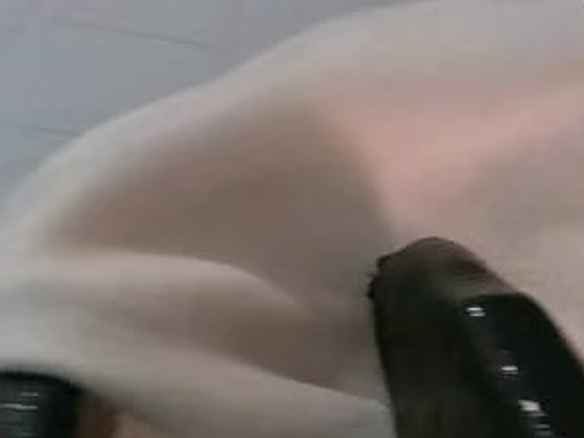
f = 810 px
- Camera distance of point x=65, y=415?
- I'd estimate 6.2 cm.
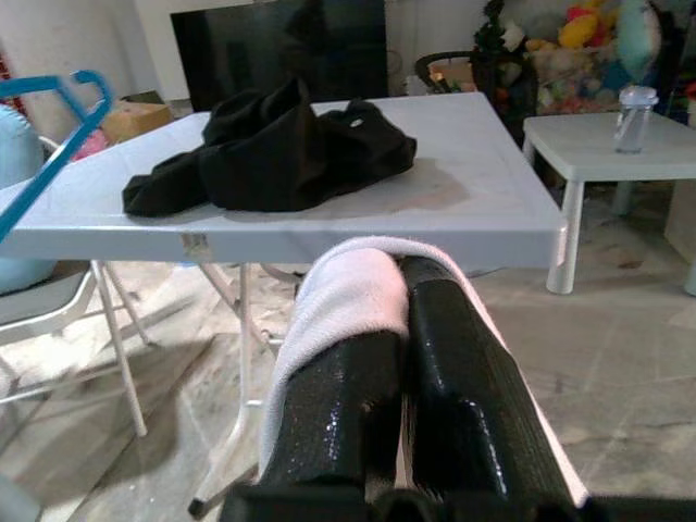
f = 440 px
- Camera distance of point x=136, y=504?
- I'd estimate 96.4 cm.
